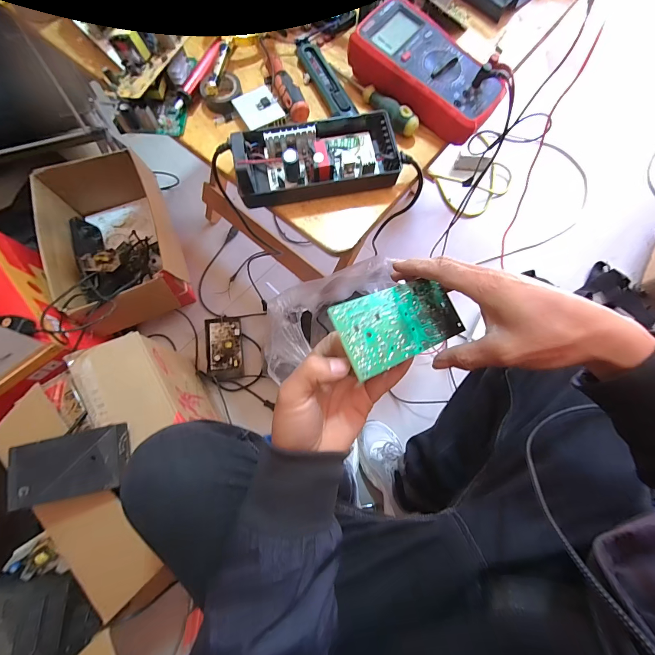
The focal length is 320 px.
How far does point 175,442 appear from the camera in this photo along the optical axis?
32.7 centimetres

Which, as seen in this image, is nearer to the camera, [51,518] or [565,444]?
[565,444]

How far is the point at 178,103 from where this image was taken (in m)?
0.388

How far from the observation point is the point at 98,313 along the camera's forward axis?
2.222 ft

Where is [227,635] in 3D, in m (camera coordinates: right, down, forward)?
(-0.077, 0.236, 0.246)

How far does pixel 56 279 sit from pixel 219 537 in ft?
2.503

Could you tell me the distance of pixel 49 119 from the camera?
3.194 ft

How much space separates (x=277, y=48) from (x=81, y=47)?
0.857ft

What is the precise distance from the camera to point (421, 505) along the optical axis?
603 mm

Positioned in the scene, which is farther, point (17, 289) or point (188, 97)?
point (17, 289)

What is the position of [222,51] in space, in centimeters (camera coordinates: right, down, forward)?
(-12.7, -33.4, 38.9)

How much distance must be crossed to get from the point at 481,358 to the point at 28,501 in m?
0.647

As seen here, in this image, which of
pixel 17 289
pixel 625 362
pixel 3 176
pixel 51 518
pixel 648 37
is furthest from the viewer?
pixel 648 37

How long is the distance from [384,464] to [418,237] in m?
0.716

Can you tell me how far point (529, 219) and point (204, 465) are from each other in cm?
117.5

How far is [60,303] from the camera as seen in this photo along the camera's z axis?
713mm

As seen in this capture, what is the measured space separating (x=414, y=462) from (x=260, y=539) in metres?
0.426

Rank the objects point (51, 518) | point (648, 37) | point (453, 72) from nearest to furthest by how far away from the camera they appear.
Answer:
point (453, 72)
point (51, 518)
point (648, 37)

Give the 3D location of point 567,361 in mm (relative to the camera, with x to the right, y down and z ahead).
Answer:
(182, 26, 244)

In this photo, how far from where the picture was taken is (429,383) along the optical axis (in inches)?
33.81

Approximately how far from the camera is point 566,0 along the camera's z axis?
45.9 centimetres

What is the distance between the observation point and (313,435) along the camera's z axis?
0.272 metres

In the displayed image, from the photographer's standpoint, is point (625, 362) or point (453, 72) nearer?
point (625, 362)
